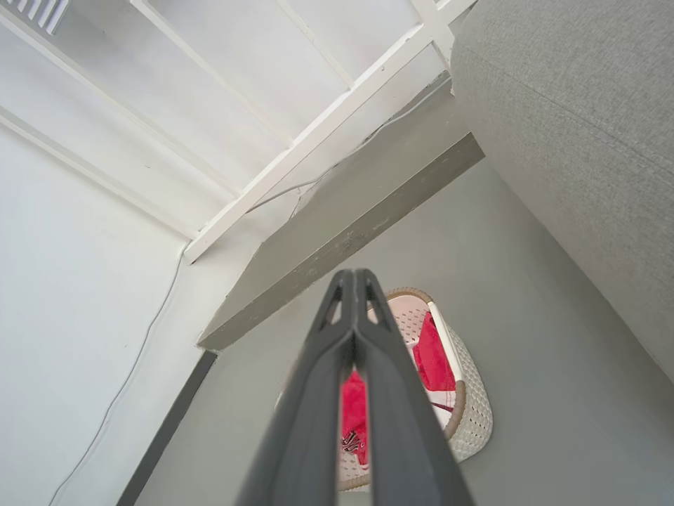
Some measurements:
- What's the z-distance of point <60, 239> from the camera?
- That's 819 mm.
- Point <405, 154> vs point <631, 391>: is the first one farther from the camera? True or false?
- true
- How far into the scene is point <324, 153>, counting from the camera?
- I'd estimate 1046 mm.
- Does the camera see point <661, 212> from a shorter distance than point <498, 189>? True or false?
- true
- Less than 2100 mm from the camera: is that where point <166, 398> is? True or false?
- true
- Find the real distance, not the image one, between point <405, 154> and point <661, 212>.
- Looks like 664 mm.
